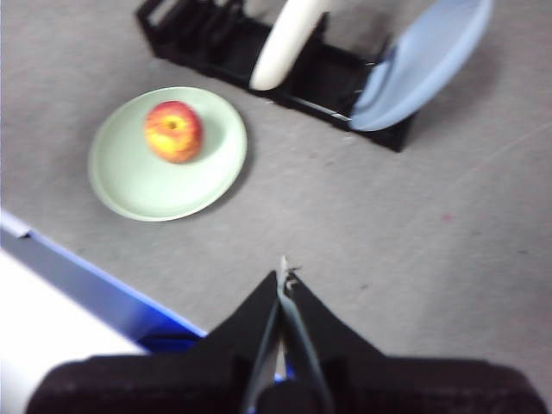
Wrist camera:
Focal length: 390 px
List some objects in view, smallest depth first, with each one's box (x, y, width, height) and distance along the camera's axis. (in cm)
1. red yellow apple: [144, 101, 59, 62], 46.1 cm
2. light blue plate: [349, 0, 143, 131], 46.6 cm
3. light green plate: [89, 87, 158, 134], 50.7 cm
4. black dish rack: [136, 0, 279, 152], 55.4 cm

